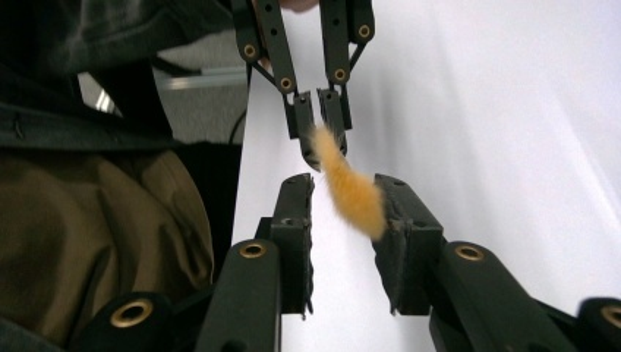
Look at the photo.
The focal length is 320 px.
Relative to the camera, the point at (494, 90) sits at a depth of 30cm.
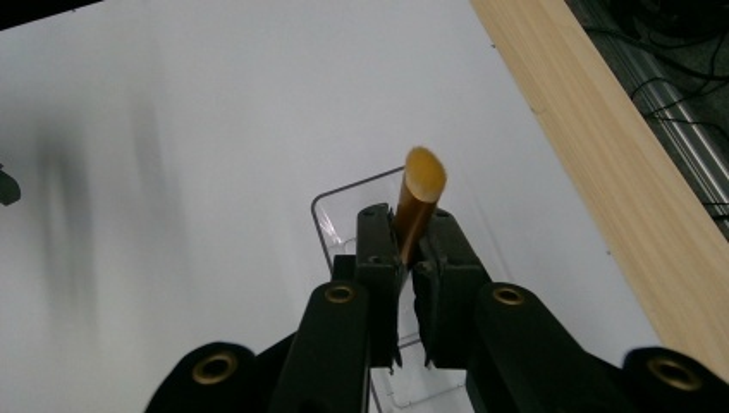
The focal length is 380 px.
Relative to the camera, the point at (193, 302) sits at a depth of 29cm.
